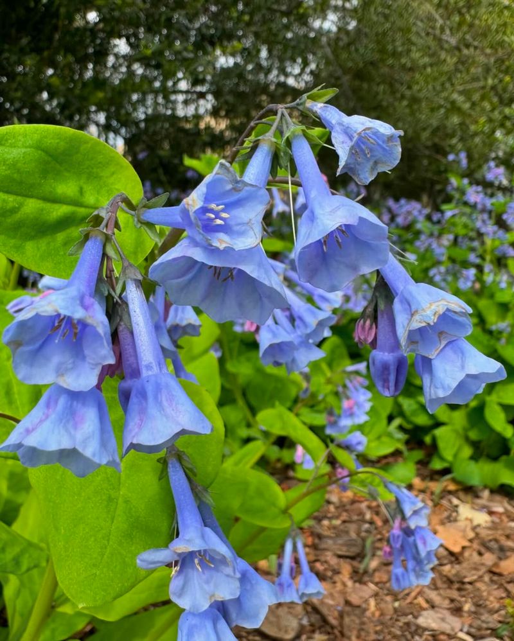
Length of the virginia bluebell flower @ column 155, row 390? approximately 2.5 centimeters
